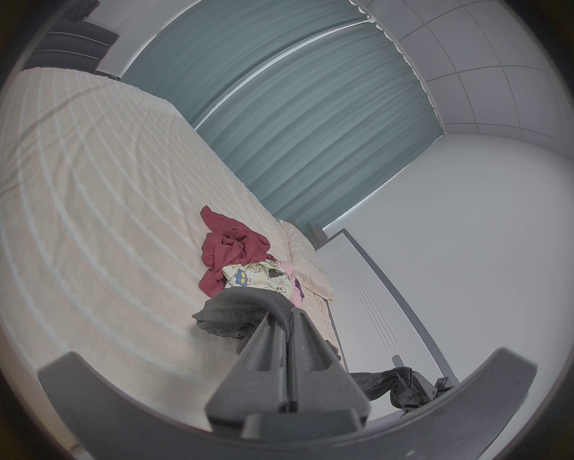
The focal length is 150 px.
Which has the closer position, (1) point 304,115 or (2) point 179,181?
(2) point 179,181

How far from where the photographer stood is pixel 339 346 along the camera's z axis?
0.730 m

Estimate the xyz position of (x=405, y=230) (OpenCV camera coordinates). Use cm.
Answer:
(91.8, 0.9, 101.2)

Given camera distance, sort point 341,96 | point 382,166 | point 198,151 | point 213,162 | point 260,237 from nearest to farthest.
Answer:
point 260,237, point 198,151, point 213,162, point 341,96, point 382,166

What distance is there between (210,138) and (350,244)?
5.659ft

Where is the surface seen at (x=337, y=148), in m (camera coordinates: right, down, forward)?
(0.543, -0.856, 1.487)

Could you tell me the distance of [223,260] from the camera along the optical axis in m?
0.423

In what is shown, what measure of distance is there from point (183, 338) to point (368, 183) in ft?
6.607

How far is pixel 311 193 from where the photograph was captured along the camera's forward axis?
1697 mm

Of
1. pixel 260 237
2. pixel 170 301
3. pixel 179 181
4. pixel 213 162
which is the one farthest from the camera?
pixel 213 162

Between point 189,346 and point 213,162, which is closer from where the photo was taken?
point 189,346

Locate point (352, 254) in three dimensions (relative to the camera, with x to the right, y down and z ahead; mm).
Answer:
(546, 200, 1200)

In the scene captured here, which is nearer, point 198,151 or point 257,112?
point 198,151

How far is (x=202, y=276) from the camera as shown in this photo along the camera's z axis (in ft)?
1.271

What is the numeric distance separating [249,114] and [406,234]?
1.755 m

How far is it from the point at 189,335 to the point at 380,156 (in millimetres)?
2112

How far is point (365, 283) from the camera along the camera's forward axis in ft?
3.044

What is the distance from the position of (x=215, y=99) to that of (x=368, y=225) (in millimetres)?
1963

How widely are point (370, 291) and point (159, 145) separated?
4.549 feet

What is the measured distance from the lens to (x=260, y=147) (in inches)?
57.15

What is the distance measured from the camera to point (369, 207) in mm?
1544

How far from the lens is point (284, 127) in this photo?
1.379m

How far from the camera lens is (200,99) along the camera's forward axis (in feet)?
3.838
